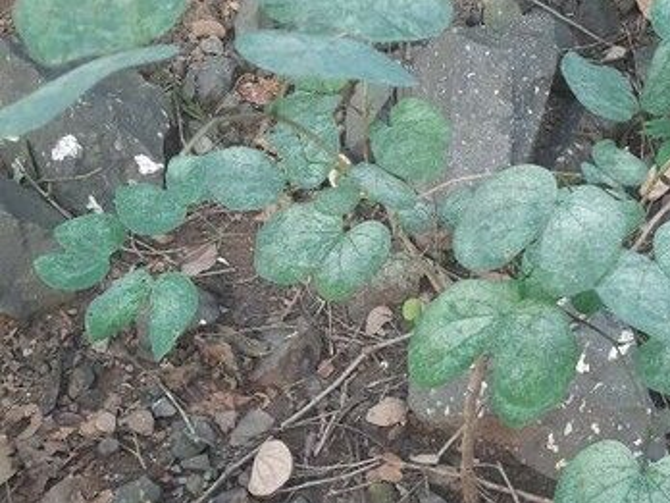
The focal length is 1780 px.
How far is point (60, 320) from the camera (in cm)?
84.6
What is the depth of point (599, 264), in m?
0.530
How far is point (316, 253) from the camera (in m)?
0.606
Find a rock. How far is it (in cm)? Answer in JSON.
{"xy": [570, 421], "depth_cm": 78.7}
